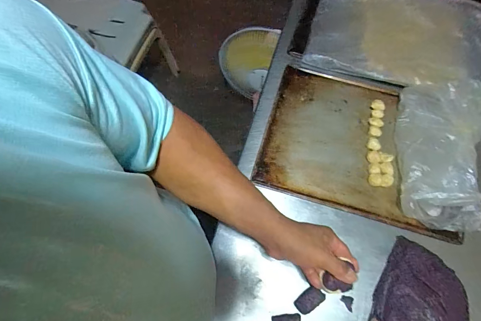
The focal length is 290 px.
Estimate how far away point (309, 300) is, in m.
0.533
